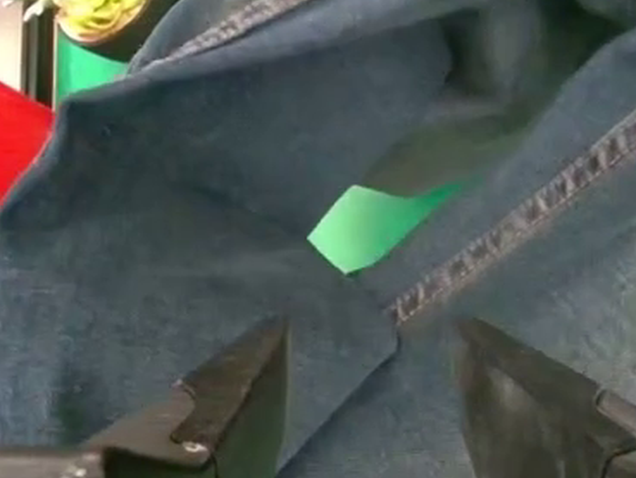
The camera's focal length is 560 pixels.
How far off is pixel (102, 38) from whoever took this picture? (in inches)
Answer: 16.5
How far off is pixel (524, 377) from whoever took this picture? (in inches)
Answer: 3.1
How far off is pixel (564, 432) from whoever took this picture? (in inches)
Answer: 2.6
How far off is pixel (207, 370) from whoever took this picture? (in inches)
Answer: 3.2
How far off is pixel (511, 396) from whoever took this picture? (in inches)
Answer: 3.2
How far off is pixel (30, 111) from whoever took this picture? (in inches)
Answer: 14.0
